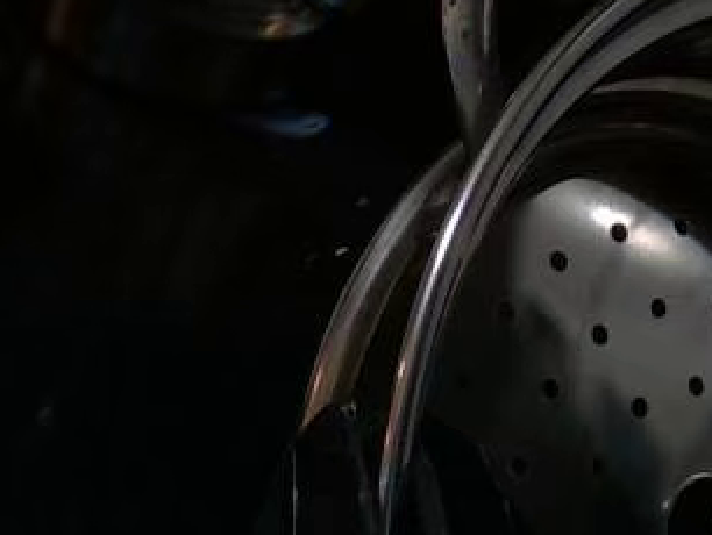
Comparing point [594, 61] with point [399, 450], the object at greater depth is point [594, 61].
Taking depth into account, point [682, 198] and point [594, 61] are 0.07m apart.
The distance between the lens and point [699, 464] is 0.18m.
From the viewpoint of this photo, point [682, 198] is 0.18m away.
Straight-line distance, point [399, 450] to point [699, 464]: 0.11m.
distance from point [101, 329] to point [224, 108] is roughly 0.14m
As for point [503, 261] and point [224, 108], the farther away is point [224, 108].
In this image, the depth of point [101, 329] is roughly 0.26m.
